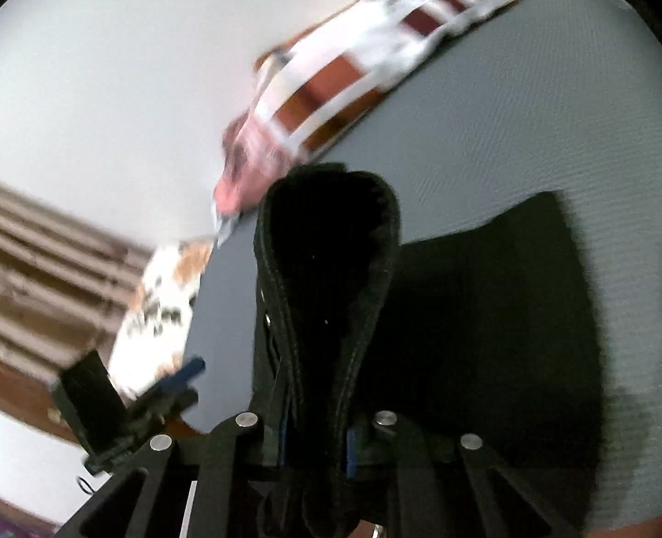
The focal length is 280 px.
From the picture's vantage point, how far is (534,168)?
16.1 cm

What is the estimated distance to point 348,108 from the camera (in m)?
0.382

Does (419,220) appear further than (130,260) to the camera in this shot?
No

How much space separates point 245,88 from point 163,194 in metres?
0.509

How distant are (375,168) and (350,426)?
305 mm

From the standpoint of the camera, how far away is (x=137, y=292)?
0.882 metres

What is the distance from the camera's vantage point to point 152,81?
47.2 cm

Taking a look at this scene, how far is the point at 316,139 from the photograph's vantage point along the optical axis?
426 mm

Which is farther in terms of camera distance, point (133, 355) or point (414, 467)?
point (133, 355)

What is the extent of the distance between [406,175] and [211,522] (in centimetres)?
30.4

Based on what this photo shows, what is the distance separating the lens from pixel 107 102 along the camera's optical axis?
489mm

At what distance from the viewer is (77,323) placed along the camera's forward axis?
0.844 metres

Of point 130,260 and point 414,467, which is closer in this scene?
point 414,467

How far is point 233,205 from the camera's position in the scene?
0.634 metres

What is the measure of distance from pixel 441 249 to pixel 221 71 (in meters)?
0.609

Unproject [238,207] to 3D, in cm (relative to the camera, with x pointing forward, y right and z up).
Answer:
(63.2, -21.6, 14.7)

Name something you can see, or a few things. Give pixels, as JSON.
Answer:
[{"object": "pants", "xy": [330, 274]}]

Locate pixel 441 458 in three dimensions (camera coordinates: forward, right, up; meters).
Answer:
(0.062, 0.032, -0.052)
